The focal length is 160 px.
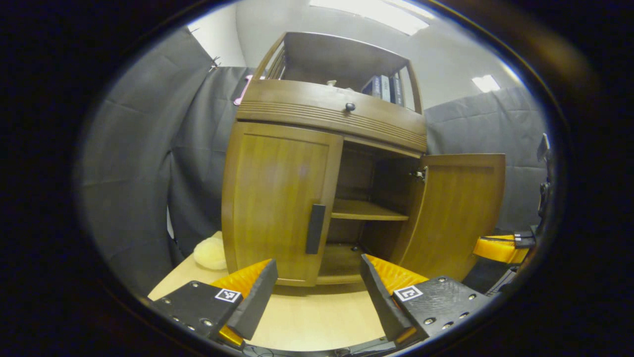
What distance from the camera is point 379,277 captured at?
0.085 meters

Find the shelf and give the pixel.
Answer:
[366,210]

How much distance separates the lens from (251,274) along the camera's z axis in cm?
9.1

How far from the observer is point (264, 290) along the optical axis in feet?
0.274

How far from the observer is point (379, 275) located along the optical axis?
88 mm

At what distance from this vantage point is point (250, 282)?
80mm

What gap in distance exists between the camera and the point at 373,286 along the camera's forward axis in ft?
0.267

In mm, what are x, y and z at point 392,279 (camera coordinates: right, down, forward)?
(52, 77, 79)

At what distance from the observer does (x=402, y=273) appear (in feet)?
0.275

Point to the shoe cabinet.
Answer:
[332,114]

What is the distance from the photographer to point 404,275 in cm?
8.0
